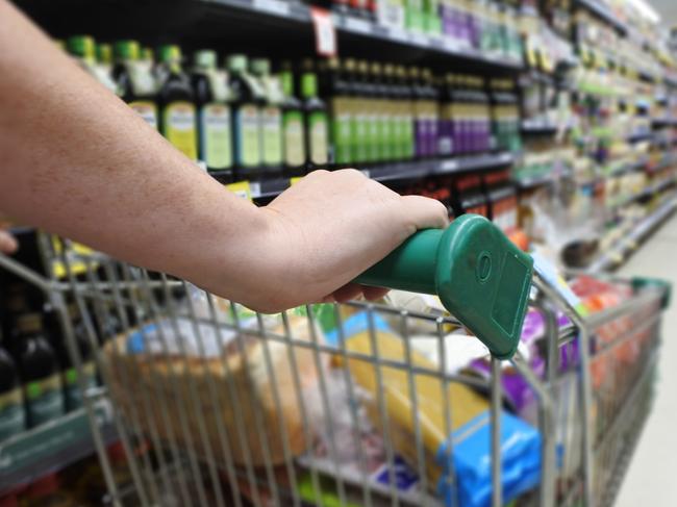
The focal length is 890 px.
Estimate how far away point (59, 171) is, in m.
0.766
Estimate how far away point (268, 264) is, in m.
0.823
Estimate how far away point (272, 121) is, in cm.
178.1
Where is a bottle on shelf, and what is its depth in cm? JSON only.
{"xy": [212, 112], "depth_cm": 164.1}
